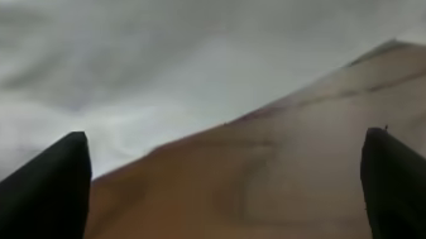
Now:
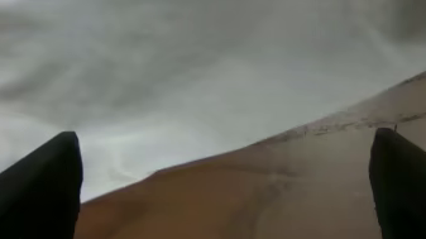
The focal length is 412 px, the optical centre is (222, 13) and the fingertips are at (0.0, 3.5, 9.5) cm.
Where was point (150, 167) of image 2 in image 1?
[147, 144]
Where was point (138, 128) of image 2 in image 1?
[135, 108]
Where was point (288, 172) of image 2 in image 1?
[273, 142]
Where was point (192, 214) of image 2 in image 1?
[189, 186]
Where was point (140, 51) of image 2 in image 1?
[135, 38]
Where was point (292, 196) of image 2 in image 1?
[278, 166]
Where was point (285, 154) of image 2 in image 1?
[268, 125]
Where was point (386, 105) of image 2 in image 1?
[355, 78]
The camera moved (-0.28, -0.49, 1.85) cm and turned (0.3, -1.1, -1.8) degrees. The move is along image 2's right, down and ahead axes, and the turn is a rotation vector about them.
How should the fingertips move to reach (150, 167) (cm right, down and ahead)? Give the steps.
Same point in image 1: (147, 144)
Lens distortion: small
Without the rotation = (147, 144) rotated by (-0.3, 1.1, 1.8) degrees = (151, 144)
Shift in y = 144 - 167 = -23 px
Pixels from centre = 144 - 13 = 131 px
Depth = (focal length × move down - pixels from centre × move ahead) / shift = (412 × (-0.49) - 131 × 1.85) / (-23) = (-201.88 - 242.35) / (-23) = -444.23 / (-23) = 19.3 cm
Right of the camera = (x - centre x) × depth / focal length = (150 - 222) × 19.3 / 412 = -3.4 cm
Down from the camera = (y - centre y) × depth / focal length = (167 - 13) × 19.3 / 412 = 7.2 cm
From the fingertips = (right, down, depth) - fingertips = (-3.4, 7.2, 19.3) - (0.0, 3.5, 9.5) = (-3.4, 3.7, 9.8) cm
Between the fingers? no
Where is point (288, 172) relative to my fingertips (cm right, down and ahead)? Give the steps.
Same point in image 1: (273, 142)
Lens distortion: small
Without the rotation = (273, 142) rotated by (-0.3, 1.1, 1.8) degrees = (277, 146)
Shift in y = 146 - 172 = -26 px
Pixels from centre = 146 - 13 = 133 px
Depth = (focal length × move down - pixels from centre × move ahead) / shift = (412 × (-0.49) - 133 × 1.85) / (-26) = (-201.88 - 246.05) / (-26) = -447.93 / (-26) = 17.2 cm
Right of the camera = (x - centre x) × depth / focal length = (288 - 222) × 17.2 / 412 = 2.8 cm
Down from the camera = (y - centre y) × depth / focal length = (172 - 13) × 17.2 / 412 = 6.6 cm
From the fingertips = (right, down, depth) - fingertips = (2.8, 6.6, 17.2) - (0.0, 3.5, 9.5) = (2.8, 3.1, 7.7) cm
Between the fingers? no
